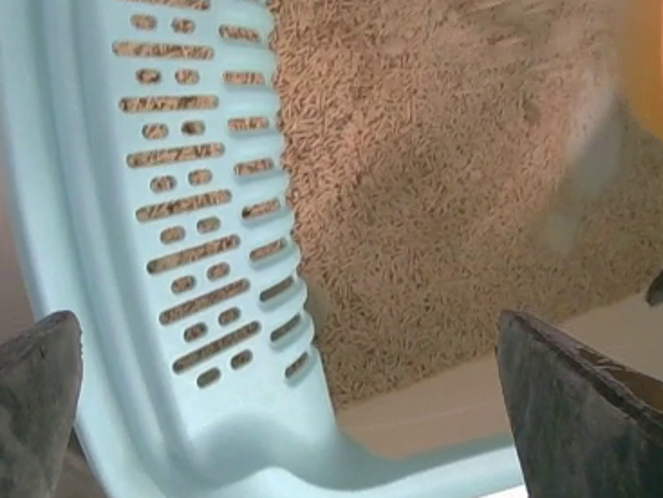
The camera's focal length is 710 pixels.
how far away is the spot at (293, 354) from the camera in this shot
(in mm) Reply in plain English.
The camera is separated from the spot at (293, 354) by 227 mm.
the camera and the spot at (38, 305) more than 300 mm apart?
no
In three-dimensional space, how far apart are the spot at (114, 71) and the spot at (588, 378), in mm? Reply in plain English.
distance from the spot at (114, 71) to the spot at (588, 378) is roughly 137 mm
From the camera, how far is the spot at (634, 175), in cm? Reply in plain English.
Measured from the camera, the spot at (634, 175) is 48.5 cm away.
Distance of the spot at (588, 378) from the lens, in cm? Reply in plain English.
Looking through the camera, the spot at (588, 378) is about 10.6 cm away.
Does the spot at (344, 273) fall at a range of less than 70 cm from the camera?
yes
